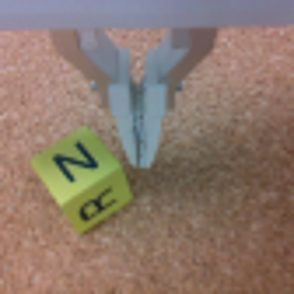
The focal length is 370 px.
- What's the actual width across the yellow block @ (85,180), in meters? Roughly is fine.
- 0.03 m or so.
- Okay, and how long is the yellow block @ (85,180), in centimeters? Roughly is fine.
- I make the yellow block @ (85,180) about 5 cm.
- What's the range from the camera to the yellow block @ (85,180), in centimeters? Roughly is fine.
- It's 17 cm away.
